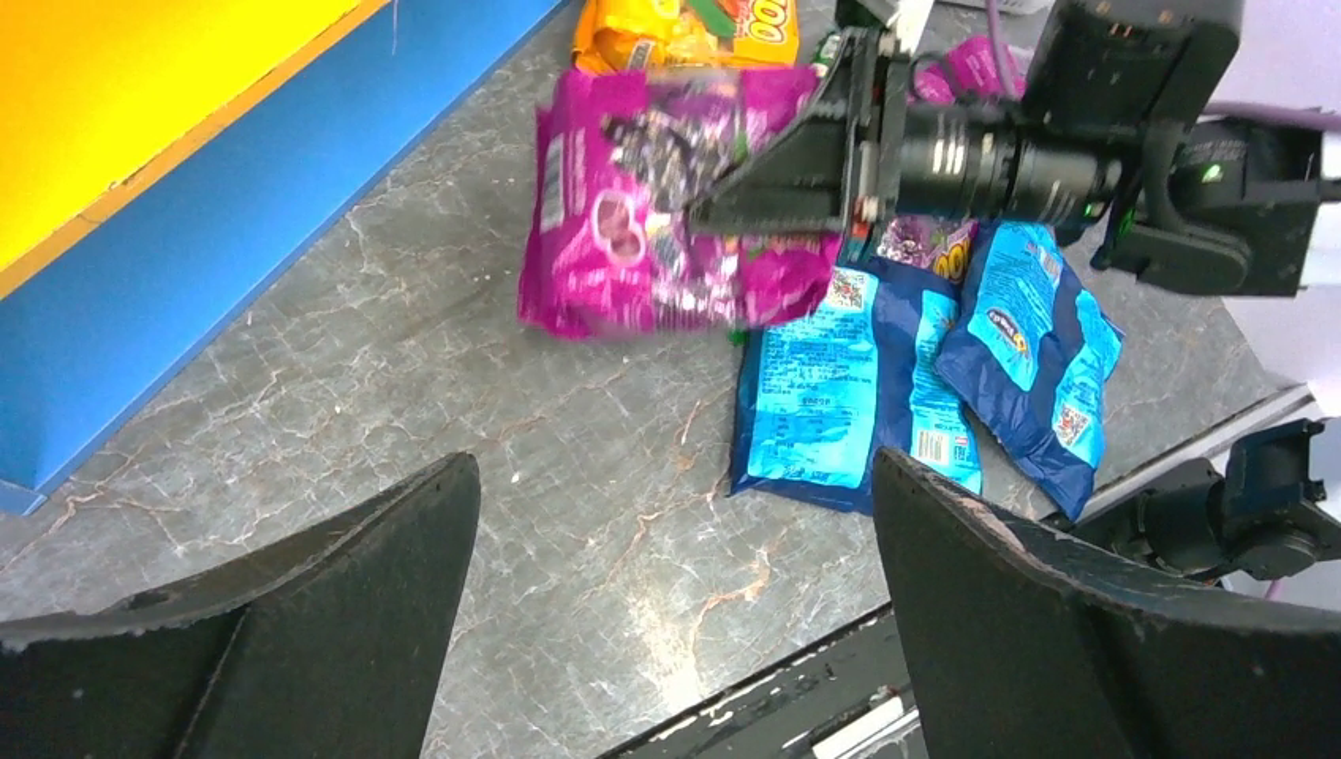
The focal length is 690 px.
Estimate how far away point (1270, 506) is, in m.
0.43
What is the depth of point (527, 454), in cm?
41.1
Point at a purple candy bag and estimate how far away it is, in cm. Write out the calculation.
Pixel: (644, 133)
Edges: (675, 71), (679, 329)
Apparent size = √((679 - 675)² + (329 - 71)²) = 258 px
Actual size ≈ 13.4 cm
Distance from the camera = focal length × actual size / apparent size = 690 × 13.4 / 258 = 35.8 cm
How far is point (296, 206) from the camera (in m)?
0.41
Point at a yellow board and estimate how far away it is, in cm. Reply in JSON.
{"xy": [132, 75], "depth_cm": 26.7}
